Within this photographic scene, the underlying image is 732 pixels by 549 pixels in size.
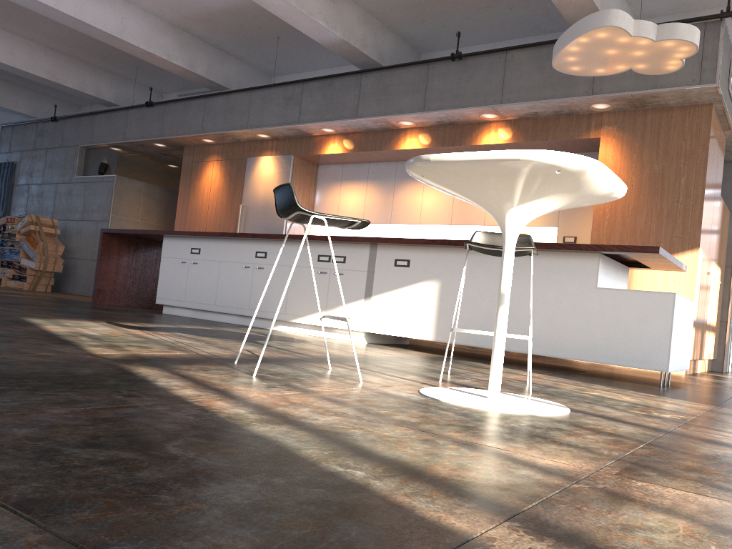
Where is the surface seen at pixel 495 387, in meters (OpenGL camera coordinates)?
(0.43, -0.41, -2.63)

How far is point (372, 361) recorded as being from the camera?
12.9 ft

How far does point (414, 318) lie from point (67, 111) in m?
11.4

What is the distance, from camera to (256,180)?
964 centimetres

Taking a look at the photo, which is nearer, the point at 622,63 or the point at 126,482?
the point at 126,482

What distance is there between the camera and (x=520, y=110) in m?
7.11

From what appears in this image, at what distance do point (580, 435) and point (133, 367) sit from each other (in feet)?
5.52

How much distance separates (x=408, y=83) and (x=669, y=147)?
10.2 feet

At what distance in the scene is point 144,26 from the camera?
8522mm

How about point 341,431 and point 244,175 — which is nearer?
point 341,431

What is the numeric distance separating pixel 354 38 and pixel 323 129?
1425 millimetres

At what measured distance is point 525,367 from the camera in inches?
195

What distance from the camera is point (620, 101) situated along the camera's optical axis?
6516 mm

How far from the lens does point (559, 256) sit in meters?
4.83

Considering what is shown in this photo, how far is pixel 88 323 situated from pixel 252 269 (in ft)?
7.37

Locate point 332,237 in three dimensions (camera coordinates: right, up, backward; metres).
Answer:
(-0.56, 0.47, -5.92)

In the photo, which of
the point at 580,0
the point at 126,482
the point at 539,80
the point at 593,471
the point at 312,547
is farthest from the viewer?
the point at 539,80

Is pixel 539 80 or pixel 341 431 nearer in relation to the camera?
pixel 341 431

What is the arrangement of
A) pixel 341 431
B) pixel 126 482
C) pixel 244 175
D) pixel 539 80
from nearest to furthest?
1. pixel 126 482
2. pixel 341 431
3. pixel 539 80
4. pixel 244 175

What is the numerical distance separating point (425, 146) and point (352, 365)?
5.15 metres

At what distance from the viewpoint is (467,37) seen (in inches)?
325

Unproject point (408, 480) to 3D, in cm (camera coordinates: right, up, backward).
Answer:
(3, -38, -125)

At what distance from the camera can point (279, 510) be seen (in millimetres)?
989
